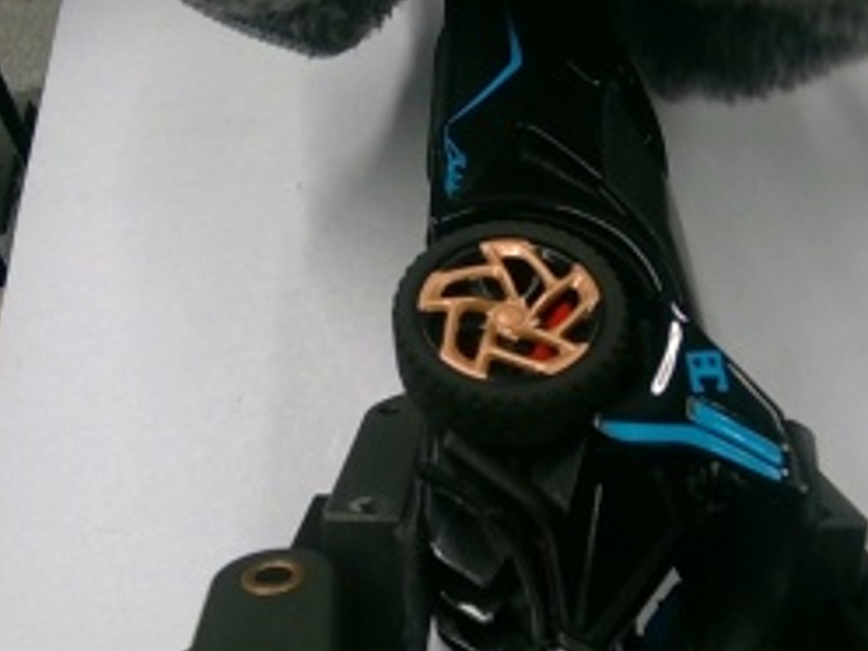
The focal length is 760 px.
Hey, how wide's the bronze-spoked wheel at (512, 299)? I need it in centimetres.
2.3 cm
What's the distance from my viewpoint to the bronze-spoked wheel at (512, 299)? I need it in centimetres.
7.6 cm
